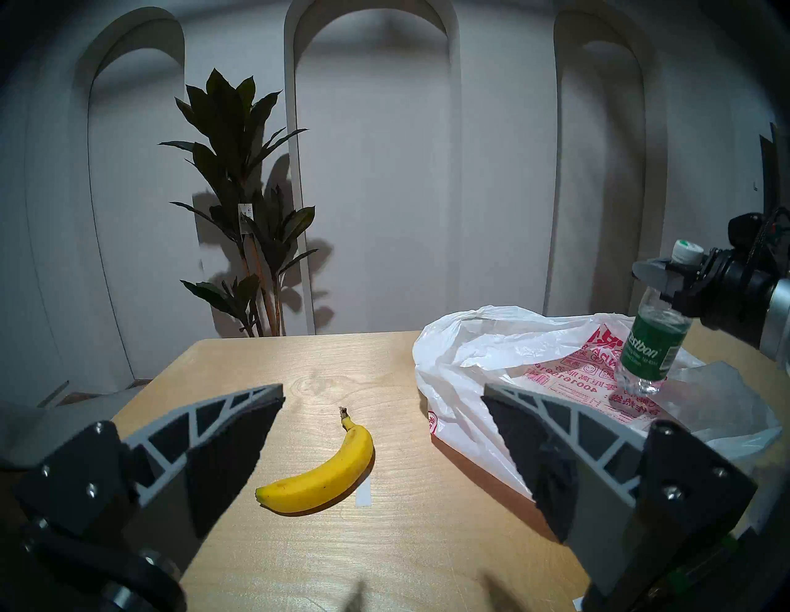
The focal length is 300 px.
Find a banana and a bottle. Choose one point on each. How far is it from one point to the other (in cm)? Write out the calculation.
Banana: pixel (325, 473), depth ≈ 25.7 cm
Bottle: pixel (653, 342), depth ≈ 28.3 cm
Gap in the image plane ≈ 35.9 cm
Depth gap = 28.3 − 25.7 = 2.6 cm
Distance = √(gap in the image plane² + depth gap²) = √(35.9² + 2.6²) = 36.0 cm
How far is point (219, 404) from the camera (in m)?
0.08
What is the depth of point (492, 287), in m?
1.60
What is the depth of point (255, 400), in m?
0.09
